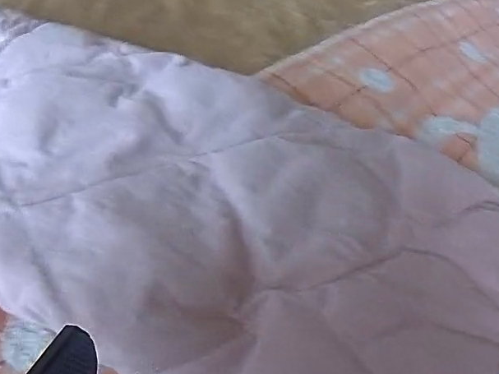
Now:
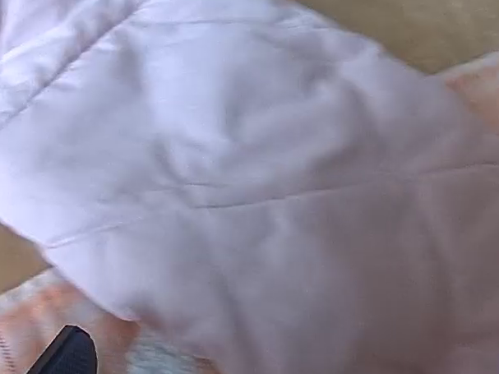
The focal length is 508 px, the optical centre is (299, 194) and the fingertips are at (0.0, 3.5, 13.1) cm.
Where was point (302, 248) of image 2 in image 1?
[96, 222]
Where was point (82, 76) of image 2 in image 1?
out of view
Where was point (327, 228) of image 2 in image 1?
[117, 205]
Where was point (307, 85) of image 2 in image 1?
[111, 101]
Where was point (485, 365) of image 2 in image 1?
[290, 305]
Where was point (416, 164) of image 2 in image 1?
[210, 145]
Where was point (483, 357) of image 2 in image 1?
[288, 298]
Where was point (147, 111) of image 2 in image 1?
out of view
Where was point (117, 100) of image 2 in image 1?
out of view
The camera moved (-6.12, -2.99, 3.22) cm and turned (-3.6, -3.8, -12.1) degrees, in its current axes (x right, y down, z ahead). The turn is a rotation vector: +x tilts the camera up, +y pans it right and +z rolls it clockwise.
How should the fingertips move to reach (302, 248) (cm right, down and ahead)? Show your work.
Match in image 1: (96, 222)
Lens distortion: too large to triangulate
Depth ≈ 14.4 cm
Right of the camera = (x − centre x) × depth / focal length = (302 − 299) × 14.4 / 508 = 0.1 cm
Down from the camera = (y − centre y) × depth / focal length = (248 − 194) × 14.4 / 508 = 1.5 cm
Offset = (right, down, depth) − fingertips = (0.1, 1.5, 14.4) − (0.0, 3.5, 13.1) = (0.1, -2.0, 1.3) cm
Between the fingers? no
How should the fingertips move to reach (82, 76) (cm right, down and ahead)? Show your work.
Match in image 1: out of view, so can't triangulate
Depth ≈ 15.3 cm
Right of the camera ≈ -7.1 cm
Down from the camera ≈ -3.9 cm
Offset = (right, down, depth) − fingertips = (-7.1, -3.9, 15.3) − (0.0, 3.5, 13.1) = (-7.1, -7.4, 2.2) cm
Between the fingers? no
